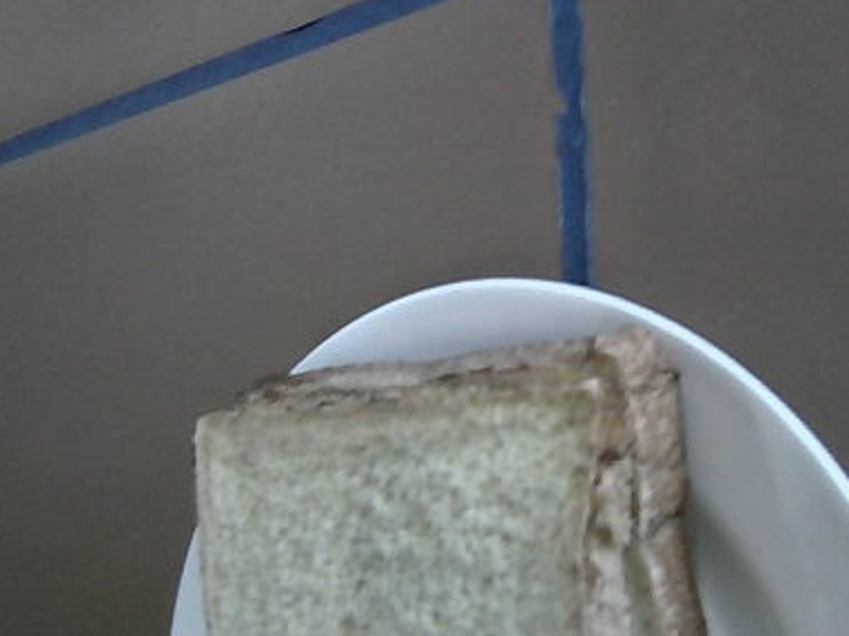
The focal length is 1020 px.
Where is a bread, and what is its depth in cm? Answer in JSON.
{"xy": [457, 630], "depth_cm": 20.3}
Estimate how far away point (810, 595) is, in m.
0.195
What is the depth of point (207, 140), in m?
0.350
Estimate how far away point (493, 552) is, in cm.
20.0
